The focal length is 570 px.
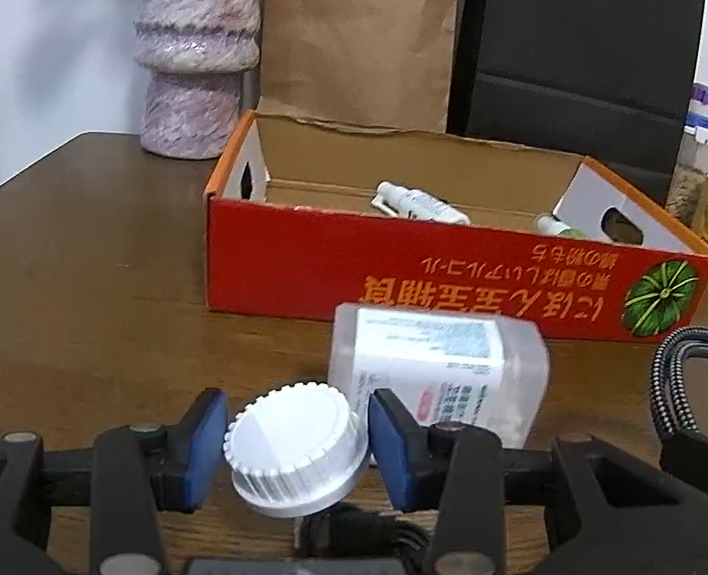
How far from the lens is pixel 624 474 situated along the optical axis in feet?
0.290

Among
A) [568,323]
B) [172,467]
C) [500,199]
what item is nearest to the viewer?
[172,467]

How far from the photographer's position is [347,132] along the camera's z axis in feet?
1.666

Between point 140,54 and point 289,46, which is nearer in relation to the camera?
point 140,54

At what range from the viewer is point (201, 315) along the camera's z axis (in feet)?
1.064

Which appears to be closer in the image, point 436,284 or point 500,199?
point 436,284

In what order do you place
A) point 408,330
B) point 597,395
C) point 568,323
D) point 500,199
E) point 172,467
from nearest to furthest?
point 172,467, point 408,330, point 597,395, point 568,323, point 500,199

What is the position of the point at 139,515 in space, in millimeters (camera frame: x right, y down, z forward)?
(-29, 32, 71)

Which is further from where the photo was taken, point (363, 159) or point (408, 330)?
point (363, 159)

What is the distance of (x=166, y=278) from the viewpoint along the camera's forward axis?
354 mm

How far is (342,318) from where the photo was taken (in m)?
0.223

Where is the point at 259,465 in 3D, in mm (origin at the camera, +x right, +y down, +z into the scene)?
(-21, 42, 128)

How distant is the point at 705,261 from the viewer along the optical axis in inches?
13.10

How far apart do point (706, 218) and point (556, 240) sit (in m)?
0.373

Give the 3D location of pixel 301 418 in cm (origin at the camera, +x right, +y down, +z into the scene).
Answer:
(-1.3, 3.3, 13.9)

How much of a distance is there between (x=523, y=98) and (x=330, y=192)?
224 mm

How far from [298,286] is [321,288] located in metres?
0.013

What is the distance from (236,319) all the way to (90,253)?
131 mm

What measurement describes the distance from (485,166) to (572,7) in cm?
19.7

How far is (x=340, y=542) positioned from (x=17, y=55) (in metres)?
0.727

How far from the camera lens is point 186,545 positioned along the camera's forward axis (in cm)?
18.9

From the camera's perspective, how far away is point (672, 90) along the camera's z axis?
535 mm

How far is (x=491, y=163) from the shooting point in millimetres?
531
